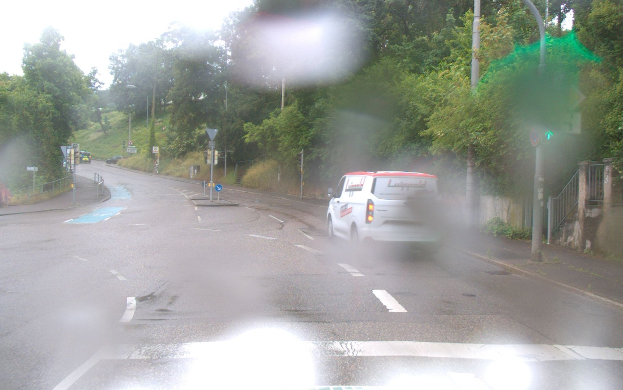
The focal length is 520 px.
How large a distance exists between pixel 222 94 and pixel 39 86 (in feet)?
65.5

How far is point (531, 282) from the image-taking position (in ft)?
29.9

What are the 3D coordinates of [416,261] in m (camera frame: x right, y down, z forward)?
(2.10, 1.39, 11.02)

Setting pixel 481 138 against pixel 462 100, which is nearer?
pixel 481 138

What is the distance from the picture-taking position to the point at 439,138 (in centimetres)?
1986

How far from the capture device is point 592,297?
7.92m

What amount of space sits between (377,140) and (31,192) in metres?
22.7

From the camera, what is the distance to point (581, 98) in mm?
10896

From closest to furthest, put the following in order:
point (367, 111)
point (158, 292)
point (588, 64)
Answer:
point (158, 292), point (588, 64), point (367, 111)

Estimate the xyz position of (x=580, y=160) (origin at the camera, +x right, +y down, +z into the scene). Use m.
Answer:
(7.32, -0.84, 14.53)

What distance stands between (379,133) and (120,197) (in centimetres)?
2116

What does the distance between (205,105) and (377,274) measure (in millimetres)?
47031

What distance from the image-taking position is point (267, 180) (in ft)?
151

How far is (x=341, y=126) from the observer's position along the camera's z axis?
28.3 meters

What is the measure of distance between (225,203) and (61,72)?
53.6 feet

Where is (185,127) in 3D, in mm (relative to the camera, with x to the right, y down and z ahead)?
(-14283, -6694, 56941)

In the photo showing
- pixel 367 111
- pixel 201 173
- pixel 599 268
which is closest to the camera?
pixel 599 268

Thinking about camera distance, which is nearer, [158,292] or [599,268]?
[158,292]

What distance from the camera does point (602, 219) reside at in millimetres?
11771

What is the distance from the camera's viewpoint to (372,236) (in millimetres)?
11093

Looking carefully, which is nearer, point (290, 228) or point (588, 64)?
point (588, 64)

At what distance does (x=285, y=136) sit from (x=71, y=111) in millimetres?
15379

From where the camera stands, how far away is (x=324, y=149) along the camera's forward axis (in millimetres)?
34460
